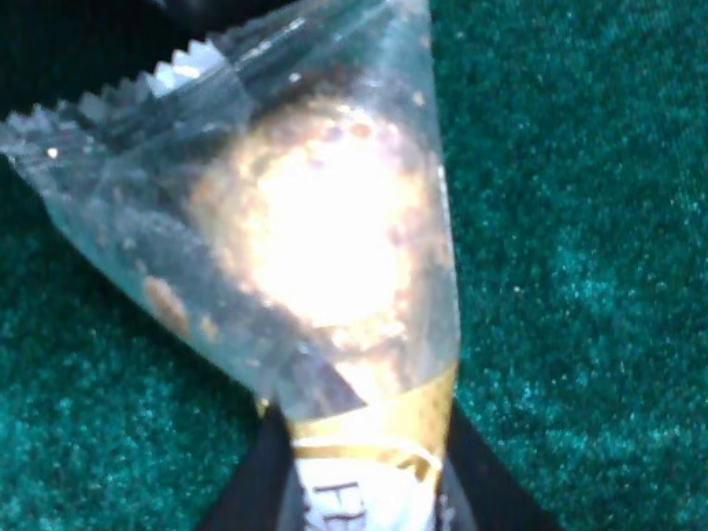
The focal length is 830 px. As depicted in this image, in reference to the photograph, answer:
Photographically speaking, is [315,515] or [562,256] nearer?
[315,515]

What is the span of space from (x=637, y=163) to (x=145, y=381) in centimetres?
8.5

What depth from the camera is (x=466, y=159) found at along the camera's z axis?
13.2 centimetres

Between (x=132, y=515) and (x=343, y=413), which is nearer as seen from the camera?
(x=343, y=413)

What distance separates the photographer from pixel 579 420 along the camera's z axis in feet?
0.45

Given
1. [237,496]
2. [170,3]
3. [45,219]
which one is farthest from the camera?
[45,219]

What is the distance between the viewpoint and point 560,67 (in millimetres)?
132

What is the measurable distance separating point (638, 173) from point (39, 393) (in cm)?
10.1

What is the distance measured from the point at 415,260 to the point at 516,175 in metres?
0.05

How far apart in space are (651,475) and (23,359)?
0.10 meters

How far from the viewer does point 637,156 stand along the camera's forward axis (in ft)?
0.44

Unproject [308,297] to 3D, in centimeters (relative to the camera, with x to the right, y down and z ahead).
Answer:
(-0.5, 0.4, 9.3)

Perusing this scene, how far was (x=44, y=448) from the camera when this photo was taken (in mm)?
131

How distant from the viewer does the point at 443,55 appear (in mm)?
130

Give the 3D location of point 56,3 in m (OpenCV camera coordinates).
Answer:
(-0.045, -0.039, 0.124)

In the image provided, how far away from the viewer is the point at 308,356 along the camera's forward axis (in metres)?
0.09

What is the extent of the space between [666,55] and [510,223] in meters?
0.04

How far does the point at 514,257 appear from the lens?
0.13 m

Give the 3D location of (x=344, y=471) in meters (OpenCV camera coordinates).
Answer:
(-0.001, 0.022, 0.090)

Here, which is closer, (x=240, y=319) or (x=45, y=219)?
(x=240, y=319)

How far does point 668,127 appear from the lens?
0.14 meters

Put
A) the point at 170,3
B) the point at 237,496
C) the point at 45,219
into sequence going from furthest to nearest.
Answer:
the point at 45,219
the point at 170,3
the point at 237,496

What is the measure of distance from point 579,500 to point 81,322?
0.279ft
